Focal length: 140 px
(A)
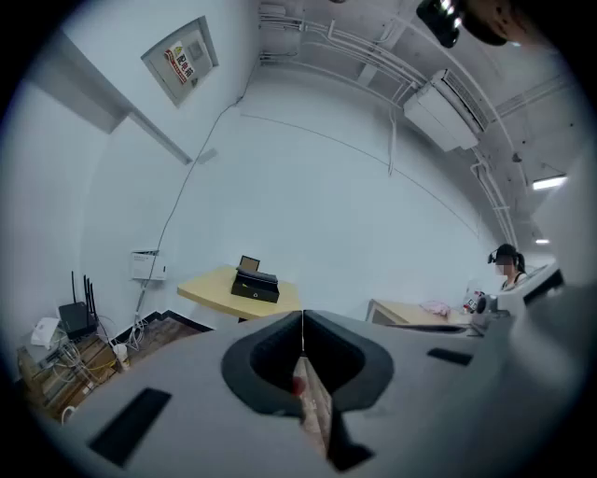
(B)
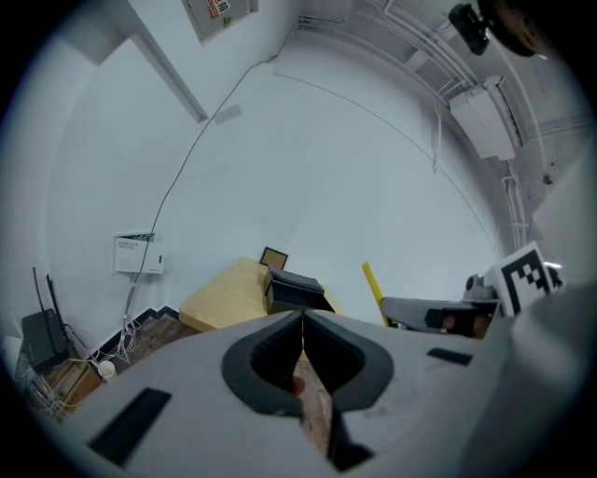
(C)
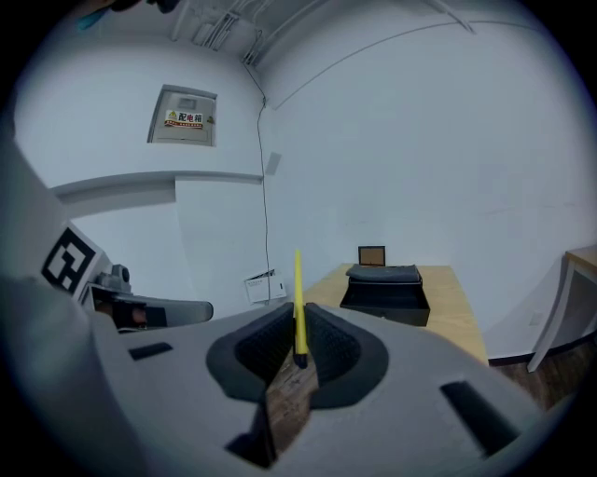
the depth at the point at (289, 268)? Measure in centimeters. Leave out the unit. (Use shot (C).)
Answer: 119.9
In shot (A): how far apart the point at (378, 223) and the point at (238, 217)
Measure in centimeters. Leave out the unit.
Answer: 126.3
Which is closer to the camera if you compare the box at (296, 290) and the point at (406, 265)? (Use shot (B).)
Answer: box at (296, 290)
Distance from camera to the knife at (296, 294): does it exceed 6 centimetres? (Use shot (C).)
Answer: Yes
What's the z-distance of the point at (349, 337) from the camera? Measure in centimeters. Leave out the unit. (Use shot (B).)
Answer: 6.8
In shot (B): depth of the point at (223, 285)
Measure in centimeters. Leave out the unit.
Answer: 45.0
